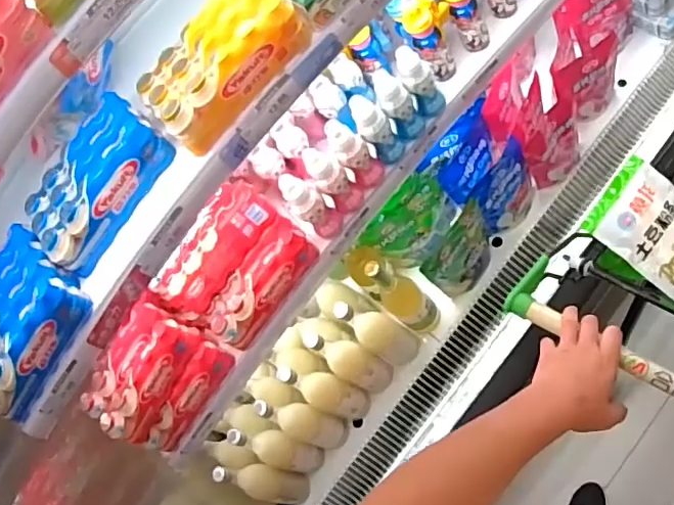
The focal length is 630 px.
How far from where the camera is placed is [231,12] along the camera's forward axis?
0.819 m

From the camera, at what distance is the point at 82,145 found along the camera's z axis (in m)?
0.856

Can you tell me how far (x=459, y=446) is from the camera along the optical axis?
19.84 inches

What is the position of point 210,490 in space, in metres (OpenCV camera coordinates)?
(-0.269, 0.449, 1.156)

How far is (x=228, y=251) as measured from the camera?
1059 mm

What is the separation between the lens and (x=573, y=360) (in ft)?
2.221

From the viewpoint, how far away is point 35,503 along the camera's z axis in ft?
3.400

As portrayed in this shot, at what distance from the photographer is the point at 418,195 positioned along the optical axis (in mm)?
1305

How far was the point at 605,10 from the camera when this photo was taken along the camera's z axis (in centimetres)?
133.4

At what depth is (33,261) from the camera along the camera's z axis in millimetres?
815

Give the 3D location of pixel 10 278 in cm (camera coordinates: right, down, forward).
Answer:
(-47.7, 4.1, 81.7)

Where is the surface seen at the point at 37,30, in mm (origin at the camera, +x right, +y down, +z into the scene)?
(-333, -216, 586)
